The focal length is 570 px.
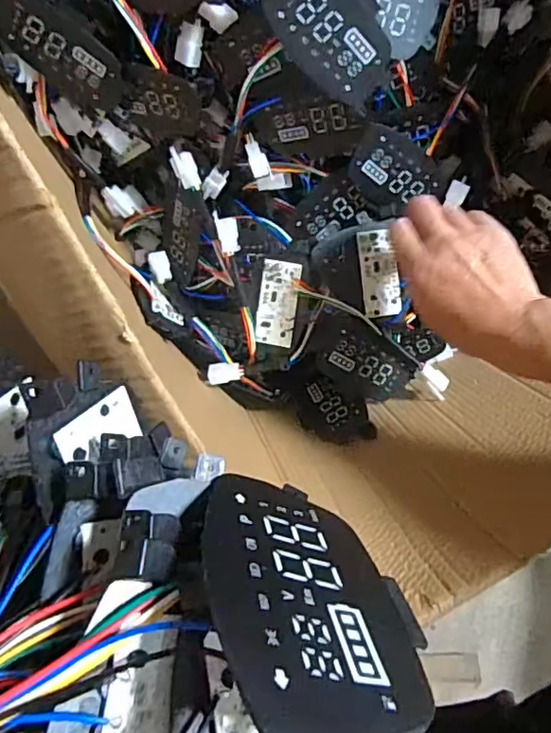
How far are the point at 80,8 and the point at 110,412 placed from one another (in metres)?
0.372

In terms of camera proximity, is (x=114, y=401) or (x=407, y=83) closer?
(x=114, y=401)

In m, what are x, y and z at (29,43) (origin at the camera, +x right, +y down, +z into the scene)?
(-0.194, -0.257, 0.458)

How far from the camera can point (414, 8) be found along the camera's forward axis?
0.436 meters

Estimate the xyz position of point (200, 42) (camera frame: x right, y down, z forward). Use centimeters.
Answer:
(-6.0, -26.1, 45.4)

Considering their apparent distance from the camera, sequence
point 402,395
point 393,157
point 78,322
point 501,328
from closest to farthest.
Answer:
point 78,322
point 501,328
point 393,157
point 402,395

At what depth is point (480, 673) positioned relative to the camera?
2.331 feet

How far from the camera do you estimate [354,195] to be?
0.532 meters

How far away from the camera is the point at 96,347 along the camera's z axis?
0.893ft

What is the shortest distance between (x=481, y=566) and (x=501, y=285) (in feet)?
0.640

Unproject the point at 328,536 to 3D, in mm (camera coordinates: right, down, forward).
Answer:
(19, 59, 201)

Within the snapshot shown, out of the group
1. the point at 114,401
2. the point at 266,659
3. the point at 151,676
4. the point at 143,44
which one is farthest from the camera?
the point at 143,44

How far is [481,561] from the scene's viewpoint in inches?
15.08

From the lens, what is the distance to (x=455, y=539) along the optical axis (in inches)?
16.17

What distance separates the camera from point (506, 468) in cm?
45.0

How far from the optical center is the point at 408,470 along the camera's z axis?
0.493 meters

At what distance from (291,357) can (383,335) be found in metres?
0.094

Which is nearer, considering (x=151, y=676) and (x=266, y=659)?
(x=266, y=659)

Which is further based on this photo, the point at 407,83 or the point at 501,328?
the point at 407,83

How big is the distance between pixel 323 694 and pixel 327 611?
28 millimetres

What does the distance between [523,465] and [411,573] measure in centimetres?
13.0

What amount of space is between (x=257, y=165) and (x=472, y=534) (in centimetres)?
36.7

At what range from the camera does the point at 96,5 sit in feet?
1.436
